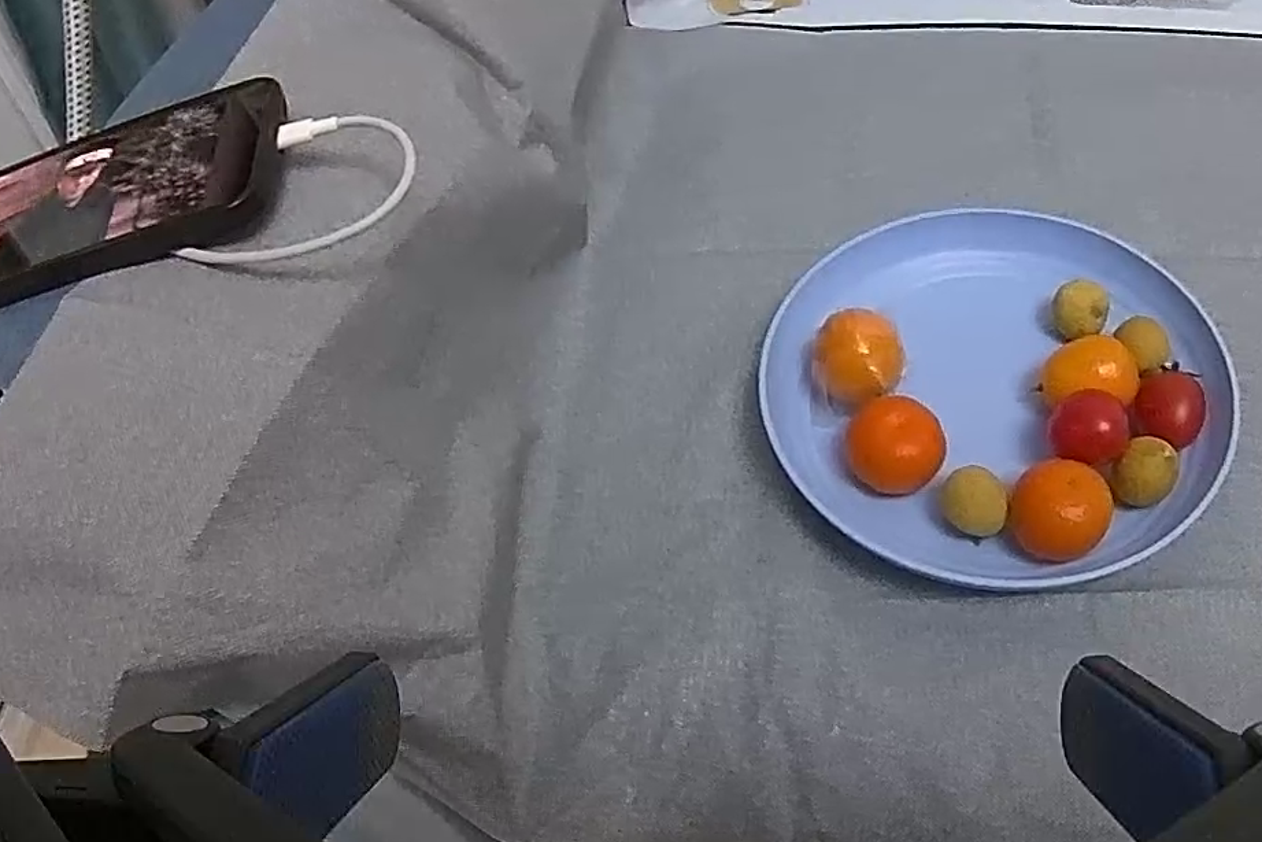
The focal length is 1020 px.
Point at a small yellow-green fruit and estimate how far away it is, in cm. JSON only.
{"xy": [973, 499], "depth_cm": 36.8}
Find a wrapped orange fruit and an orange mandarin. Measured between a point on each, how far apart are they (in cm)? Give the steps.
Wrapped orange fruit: at (859, 355), depth ≈ 40.2 cm
Orange mandarin: at (894, 444), depth ≈ 37.9 cm
Gap across the image ≈ 3.6 cm
Depth gap = 40.2 - 37.9 = 2.3 cm
Distance = √(gap across the image² + depth gap²) = √(3.6² + 2.3²) = 4.3 cm
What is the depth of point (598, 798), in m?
0.336
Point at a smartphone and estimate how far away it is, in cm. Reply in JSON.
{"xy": [103, 202], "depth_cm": 30.7}
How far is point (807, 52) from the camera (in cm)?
59.7
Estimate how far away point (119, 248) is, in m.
0.295
